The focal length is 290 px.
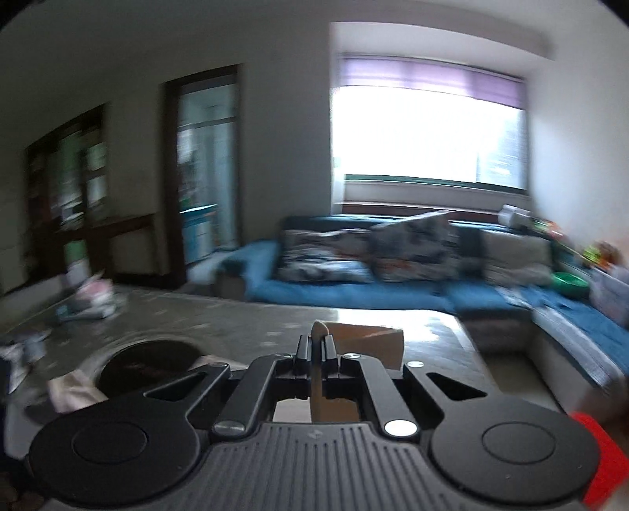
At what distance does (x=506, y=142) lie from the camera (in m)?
2.39

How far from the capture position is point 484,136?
2431 millimetres

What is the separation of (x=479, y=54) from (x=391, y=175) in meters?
1.64

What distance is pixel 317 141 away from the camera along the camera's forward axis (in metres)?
2.08

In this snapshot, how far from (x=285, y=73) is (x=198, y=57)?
35.13 inches

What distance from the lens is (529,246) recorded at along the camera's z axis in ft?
5.82

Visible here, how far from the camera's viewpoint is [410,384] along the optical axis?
8.1cm

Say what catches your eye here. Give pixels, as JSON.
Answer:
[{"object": "beige cuff", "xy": [320, 328]}]

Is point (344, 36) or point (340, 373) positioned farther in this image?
point (344, 36)

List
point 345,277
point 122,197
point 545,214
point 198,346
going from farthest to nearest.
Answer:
point 122,197, point 545,214, point 345,277, point 198,346

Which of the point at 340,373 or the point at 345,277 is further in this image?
the point at 345,277

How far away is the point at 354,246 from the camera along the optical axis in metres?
2.04

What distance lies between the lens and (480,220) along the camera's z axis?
231.1 centimetres

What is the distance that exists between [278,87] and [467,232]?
185.9 centimetres

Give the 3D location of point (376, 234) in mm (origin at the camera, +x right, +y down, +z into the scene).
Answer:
(430, -277, 2035)

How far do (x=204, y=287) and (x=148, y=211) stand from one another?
0.97 m

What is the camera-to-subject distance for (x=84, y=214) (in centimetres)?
262.7

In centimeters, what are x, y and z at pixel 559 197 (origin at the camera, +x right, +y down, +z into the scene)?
(221.1, -68.4, 189.4)
